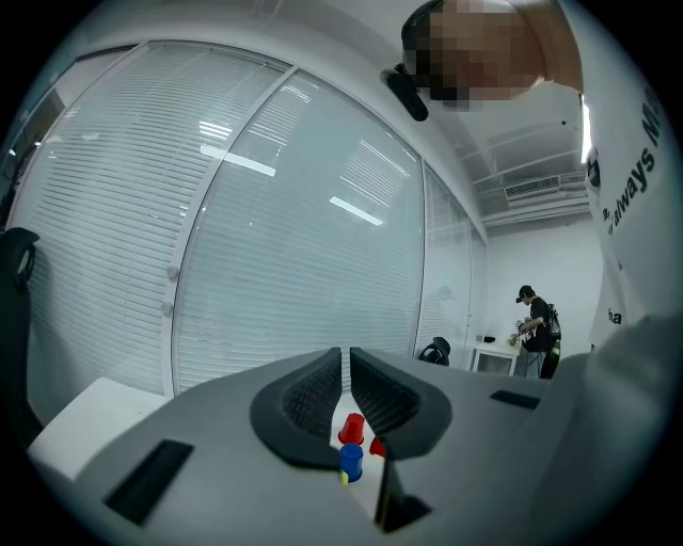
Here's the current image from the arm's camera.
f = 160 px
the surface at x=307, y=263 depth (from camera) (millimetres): 537
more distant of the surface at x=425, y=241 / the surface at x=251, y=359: surface at x=425, y=241
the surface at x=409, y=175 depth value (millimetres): 916
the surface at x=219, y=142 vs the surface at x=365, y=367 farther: surface at x=219, y=142
